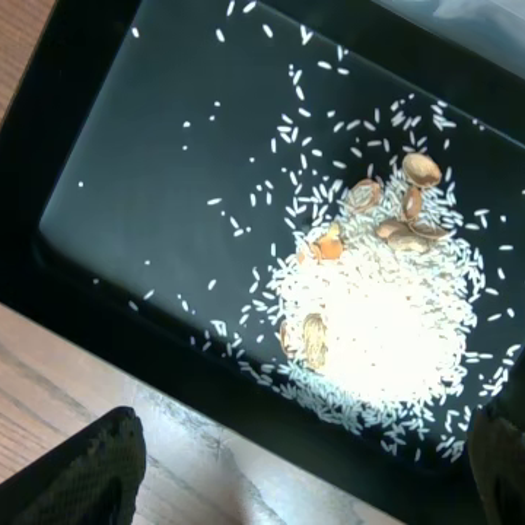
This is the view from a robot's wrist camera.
lens-to-rice scraps seen at (379, 328) distance	23.6 cm
lens-to-black tray seen at (95, 174) distance	24.1 cm
the black tray seen at (95, 174) left-right relation to gripper	left
the rice scraps seen at (379, 328) side relative to gripper (left/right)	right
